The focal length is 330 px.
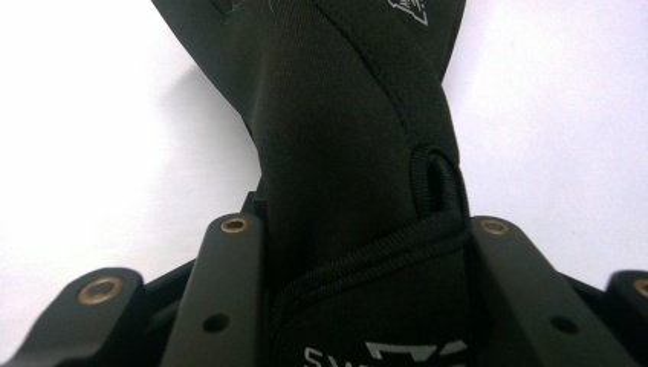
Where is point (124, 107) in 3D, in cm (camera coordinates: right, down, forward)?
(-8.4, -3.2, 13.9)

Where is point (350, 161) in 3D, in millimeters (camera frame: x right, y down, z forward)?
(5, -5, 68)

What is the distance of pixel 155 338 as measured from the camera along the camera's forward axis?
0.062m

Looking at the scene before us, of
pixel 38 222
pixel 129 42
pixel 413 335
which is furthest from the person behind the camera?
pixel 129 42

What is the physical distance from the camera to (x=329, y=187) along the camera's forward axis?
0.230 ft

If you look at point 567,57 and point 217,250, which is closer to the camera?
point 217,250

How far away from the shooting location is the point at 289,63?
0.224 feet

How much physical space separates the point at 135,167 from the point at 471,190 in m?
0.134

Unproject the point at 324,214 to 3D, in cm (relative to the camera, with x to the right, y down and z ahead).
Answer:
(0.0, 0.7, 7.1)

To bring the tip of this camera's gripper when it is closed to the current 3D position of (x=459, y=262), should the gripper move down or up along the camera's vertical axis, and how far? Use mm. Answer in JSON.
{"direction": "down", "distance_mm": 21}

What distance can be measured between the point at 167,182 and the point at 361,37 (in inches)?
3.87

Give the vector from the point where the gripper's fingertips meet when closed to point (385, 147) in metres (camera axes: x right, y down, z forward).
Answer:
(0.008, -0.003, -0.041)

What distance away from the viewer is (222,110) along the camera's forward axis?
0.456 ft

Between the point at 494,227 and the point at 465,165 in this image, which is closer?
the point at 494,227

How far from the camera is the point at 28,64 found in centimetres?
14.5

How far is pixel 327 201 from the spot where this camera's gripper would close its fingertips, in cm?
3.8

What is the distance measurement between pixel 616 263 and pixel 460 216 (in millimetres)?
100

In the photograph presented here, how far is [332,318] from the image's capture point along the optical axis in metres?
0.068

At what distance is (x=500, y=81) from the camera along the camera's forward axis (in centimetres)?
14.1

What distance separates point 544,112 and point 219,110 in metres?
0.137

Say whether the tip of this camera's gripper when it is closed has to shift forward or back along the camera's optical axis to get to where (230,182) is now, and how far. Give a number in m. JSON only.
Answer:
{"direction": "forward", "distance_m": 0.023}

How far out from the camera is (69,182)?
13.0cm

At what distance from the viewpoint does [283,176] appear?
0.072 meters

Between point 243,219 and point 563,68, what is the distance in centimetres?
15.1

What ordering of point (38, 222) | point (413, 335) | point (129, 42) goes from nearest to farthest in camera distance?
point (413, 335) < point (38, 222) < point (129, 42)

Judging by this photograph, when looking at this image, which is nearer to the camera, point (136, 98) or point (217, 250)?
point (217, 250)

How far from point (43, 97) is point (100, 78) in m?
0.024
